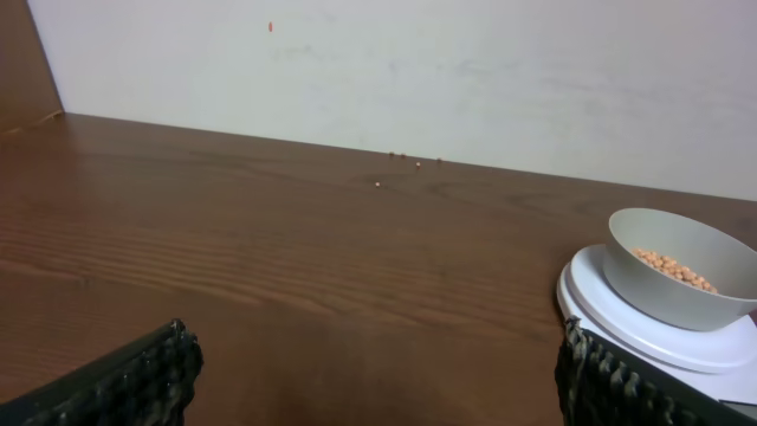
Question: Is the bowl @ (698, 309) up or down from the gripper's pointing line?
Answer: Move the gripper down.

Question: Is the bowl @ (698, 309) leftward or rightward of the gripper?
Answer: The bowl @ (698, 309)? right.

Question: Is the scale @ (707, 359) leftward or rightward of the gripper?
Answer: The scale @ (707, 359)? right.

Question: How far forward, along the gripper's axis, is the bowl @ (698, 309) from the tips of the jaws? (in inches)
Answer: Close to 5.6 in.

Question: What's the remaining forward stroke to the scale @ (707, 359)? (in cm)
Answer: Close to 13.1 cm.

